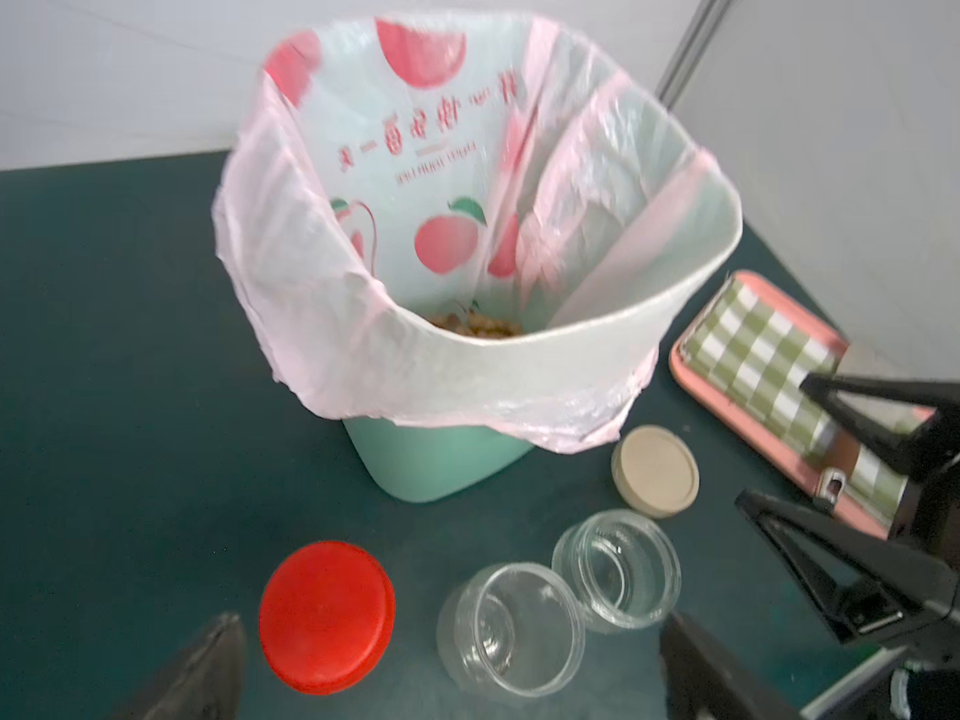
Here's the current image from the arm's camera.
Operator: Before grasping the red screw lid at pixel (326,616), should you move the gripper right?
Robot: Nope.
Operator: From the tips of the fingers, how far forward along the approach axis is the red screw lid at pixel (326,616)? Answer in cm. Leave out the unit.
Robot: 9.4
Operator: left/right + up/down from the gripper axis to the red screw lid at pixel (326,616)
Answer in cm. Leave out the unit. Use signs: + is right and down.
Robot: (-6.2, 11.2)
